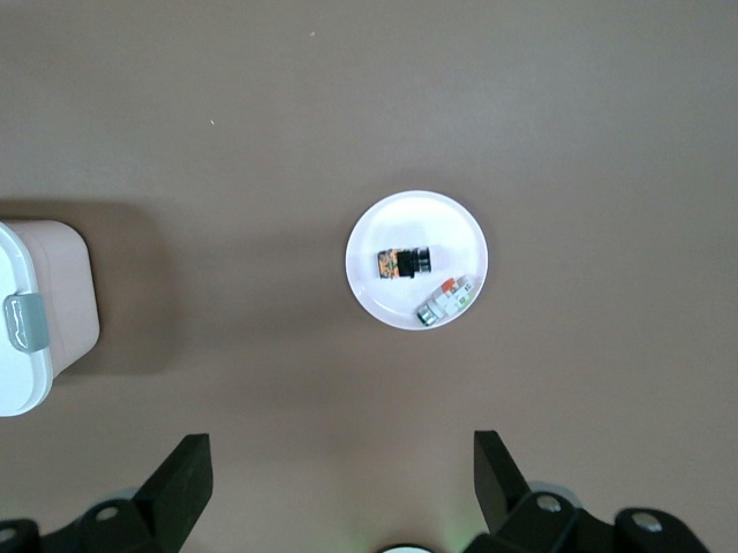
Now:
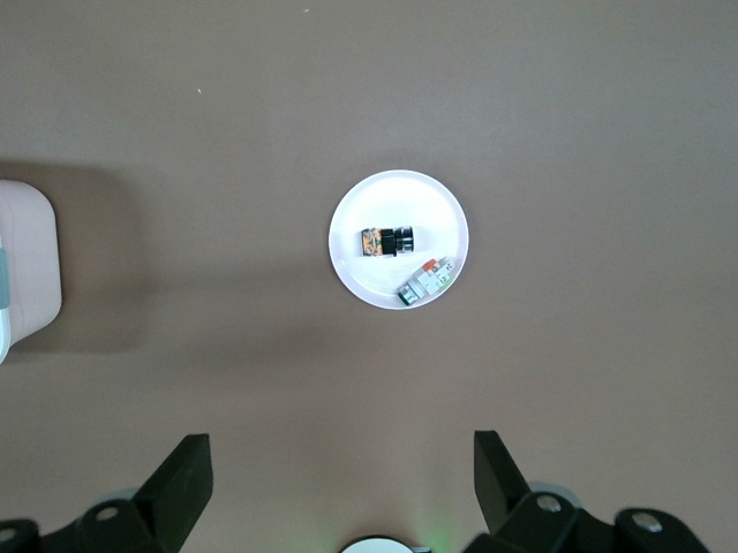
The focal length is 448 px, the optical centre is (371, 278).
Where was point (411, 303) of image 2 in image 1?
[430, 324]
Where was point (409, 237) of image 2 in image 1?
[426, 259]
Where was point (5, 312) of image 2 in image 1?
[46, 351]
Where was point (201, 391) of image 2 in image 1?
[232, 408]
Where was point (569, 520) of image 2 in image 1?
on the gripper
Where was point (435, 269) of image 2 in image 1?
[453, 289]
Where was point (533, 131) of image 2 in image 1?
[554, 142]
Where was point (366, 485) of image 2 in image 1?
[393, 497]
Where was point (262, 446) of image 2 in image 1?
[292, 459]
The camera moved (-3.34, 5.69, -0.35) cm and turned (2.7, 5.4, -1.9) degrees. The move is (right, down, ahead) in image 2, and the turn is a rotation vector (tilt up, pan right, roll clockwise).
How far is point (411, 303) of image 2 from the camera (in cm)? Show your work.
Same point in image 1: (430, 324)
Lens distortion: small
With the camera's turn undone = (430, 324) rotated by (-2.7, -5.4, 1.9) degrees = (386, 346)
Parallax in y = 346 - 303 = 43 px
Pixels from centre = 346 - 278 = 68 px
Depth = (focal length * move down - pixels from centre * move ahead) / parallax = (448 * 5.69 - 68 * (-0.35)) / 43 = (2549.12 - (-23.8)) / 43 = 2572.92 / 43 = 59.8 cm
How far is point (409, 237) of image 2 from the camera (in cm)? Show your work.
Same point in image 1: (426, 259)
Lens distortion: small
With the camera's turn undone = (426, 259) rotated by (-2.7, -5.4, 1.9) degrees = (384, 281)
Parallax in y = 281 - 237 = 44 px
Pixels from centre = 281 - 278 = 3 px
Depth = (focal length * move down - pixels from centre * move ahead) / parallax = (448 * 5.69 - 3 * (-0.35)) / 44 = (2549.12 - (-1.05)) / 44 = 2550.17 / 44 = 58.0 cm
